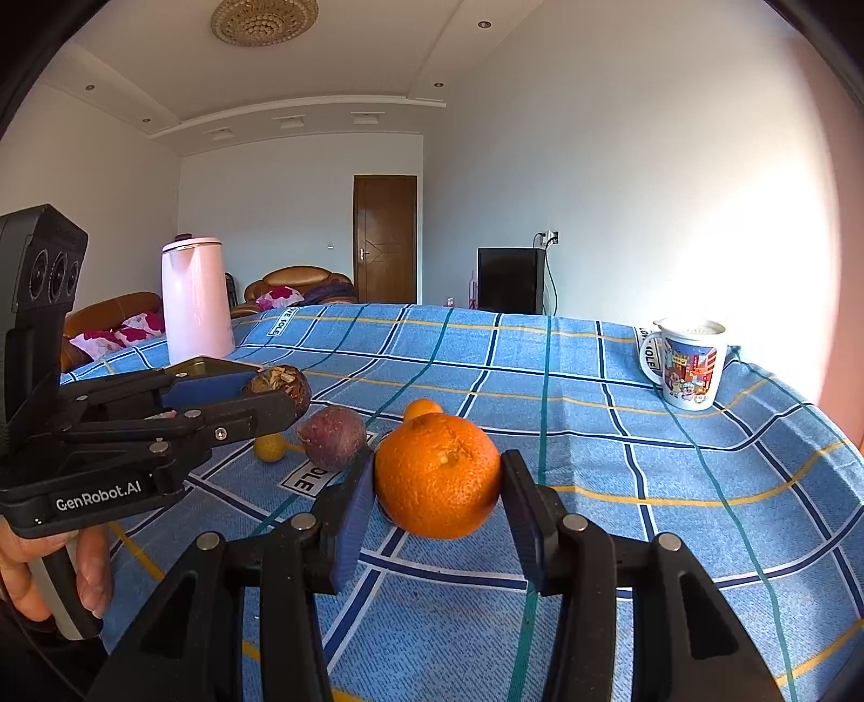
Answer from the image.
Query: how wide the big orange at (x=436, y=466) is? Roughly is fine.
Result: 43 mm
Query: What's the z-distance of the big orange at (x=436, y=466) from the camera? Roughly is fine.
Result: 102 mm
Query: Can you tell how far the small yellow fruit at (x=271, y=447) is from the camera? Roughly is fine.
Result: 228 mm
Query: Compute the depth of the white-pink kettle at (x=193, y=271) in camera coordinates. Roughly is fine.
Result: 425 mm
